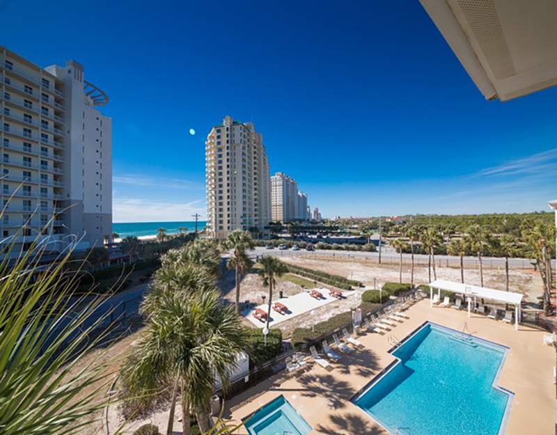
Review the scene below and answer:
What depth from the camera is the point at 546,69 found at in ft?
8.86

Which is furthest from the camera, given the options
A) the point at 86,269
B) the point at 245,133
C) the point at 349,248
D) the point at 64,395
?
the point at 245,133

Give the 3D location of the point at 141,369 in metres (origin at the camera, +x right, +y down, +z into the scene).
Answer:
(-3.20, 3.55, 5.39)

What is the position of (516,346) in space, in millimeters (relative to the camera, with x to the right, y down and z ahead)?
(13684, 7431, 13211)

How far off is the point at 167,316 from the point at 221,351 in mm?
1746

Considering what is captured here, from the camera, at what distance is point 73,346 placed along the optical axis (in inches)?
79.4

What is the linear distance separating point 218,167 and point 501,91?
208ft

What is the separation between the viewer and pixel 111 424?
8.59m

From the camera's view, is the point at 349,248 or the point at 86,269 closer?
the point at 86,269

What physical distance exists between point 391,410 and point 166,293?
10413 mm

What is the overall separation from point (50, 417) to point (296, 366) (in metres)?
11.5

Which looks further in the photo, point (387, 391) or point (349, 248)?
point (349, 248)

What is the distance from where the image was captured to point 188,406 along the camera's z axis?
19.4ft

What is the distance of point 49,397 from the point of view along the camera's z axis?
1.86 m

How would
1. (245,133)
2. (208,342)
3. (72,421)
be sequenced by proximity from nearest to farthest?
(72,421)
(208,342)
(245,133)

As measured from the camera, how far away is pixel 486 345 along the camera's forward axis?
13656 mm

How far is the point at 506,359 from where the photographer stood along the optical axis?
482 inches

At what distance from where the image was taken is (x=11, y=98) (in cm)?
2898

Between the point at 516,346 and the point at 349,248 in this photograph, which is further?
the point at 349,248

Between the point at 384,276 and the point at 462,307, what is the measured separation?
11228 millimetres

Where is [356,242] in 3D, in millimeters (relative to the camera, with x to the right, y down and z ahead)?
(21549, 6958, 63906)

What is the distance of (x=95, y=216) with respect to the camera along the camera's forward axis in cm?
3847

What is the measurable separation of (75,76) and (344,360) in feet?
168
